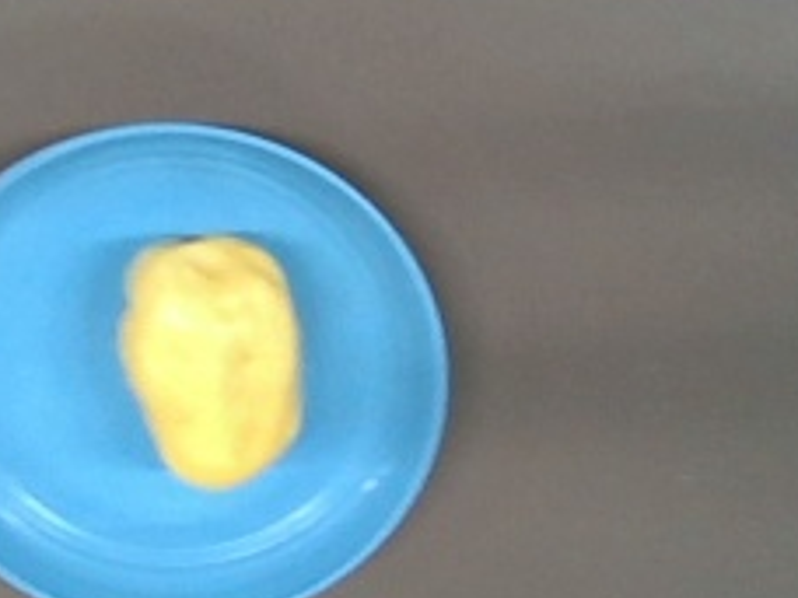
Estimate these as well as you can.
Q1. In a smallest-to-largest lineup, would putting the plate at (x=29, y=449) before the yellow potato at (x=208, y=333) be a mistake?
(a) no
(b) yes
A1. (b)

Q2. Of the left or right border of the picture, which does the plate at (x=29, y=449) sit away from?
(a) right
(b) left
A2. (a)

